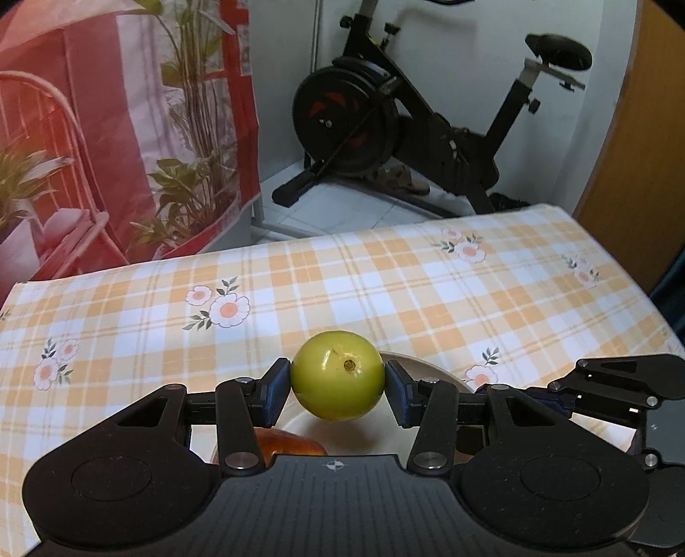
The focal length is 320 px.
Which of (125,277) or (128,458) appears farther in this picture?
(125,277)

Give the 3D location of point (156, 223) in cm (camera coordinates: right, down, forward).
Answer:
(-38.3, -14.4, 60.1)

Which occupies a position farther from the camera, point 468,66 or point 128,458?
point 468,66

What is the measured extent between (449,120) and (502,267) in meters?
1.074

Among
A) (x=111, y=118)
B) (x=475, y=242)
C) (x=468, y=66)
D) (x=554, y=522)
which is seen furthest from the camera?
(x=468, y=66)

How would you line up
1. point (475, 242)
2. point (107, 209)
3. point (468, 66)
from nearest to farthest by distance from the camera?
point (475, 242) → point (107, 209) → point (468, 66)

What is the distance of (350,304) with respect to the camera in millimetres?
290

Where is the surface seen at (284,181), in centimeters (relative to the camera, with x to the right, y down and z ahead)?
(-22.8, -48.7, 135.5)

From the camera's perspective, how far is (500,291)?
1.001 ft

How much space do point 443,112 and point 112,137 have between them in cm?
118.5

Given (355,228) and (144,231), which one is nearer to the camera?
(144,231)

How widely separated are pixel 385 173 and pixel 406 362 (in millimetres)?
1227

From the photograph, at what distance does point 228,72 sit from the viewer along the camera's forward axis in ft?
1.968

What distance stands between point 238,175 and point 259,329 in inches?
26.58

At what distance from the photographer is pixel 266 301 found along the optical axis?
0.949 ft

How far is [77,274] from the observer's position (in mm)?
421

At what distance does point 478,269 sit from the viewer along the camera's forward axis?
326mm

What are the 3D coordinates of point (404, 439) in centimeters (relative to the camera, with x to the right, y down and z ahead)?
(4.8, 10.3, 20.1)

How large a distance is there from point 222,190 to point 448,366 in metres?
0.718

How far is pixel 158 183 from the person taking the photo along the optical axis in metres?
0.564

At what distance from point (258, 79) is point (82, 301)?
112.9 cm

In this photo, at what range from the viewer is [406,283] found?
31.0 centimetres

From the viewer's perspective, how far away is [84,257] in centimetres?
43.5
